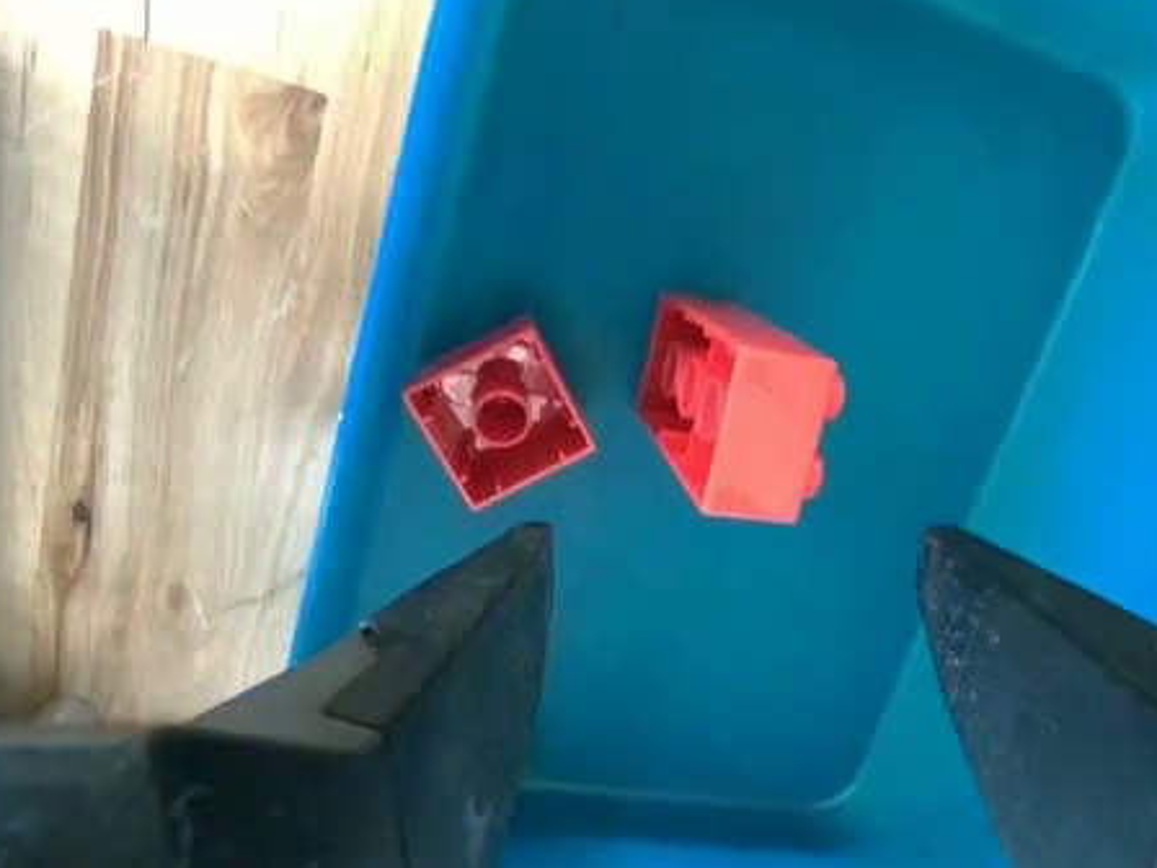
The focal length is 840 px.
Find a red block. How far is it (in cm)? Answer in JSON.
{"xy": [489, 401], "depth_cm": 18.9}
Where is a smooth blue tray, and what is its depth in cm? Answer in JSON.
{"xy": [1021, 164], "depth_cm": 22.0}
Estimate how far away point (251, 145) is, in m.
0.179
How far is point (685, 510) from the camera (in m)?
0.230
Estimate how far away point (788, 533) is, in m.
0.241
